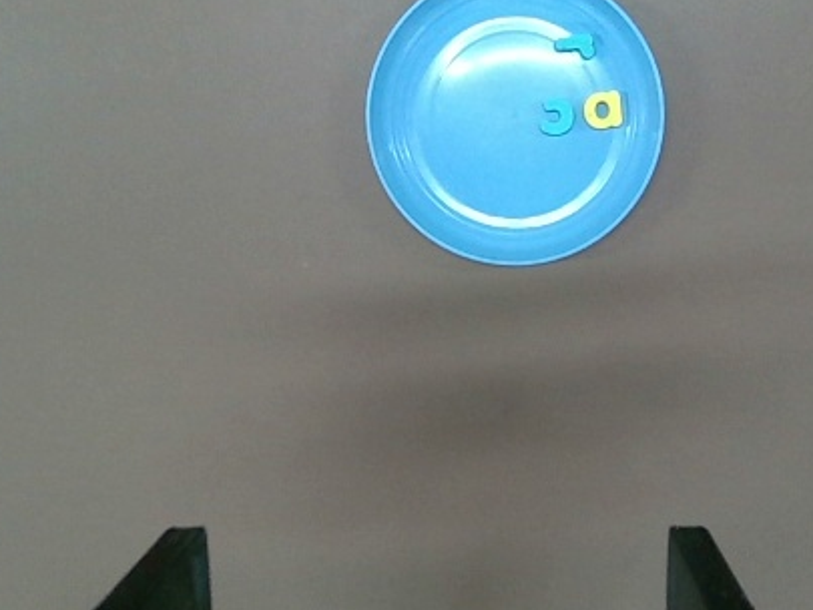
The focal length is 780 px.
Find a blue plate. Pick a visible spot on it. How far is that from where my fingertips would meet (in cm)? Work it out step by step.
Where the fingertips would meet: pixel (441, 543), depth: about 16.4 cm
Blue plate: pixel (474, 169), depth: about 54.2 cm
Forward = object depth - fingertip depth = 54.2 - 16.4 = 37.8 cm
Right of the fingertips: about 0.0 cm
Down from the fingertips: about -11.8 cm
Distance = sqrt(forward^2 + right^2 + down^2) = sqrt(37.8^2 + 0.0^2 + (-11.8)^2) = 39.6 cm
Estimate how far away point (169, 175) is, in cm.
55.6
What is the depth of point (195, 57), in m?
0.54
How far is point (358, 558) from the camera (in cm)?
60.5
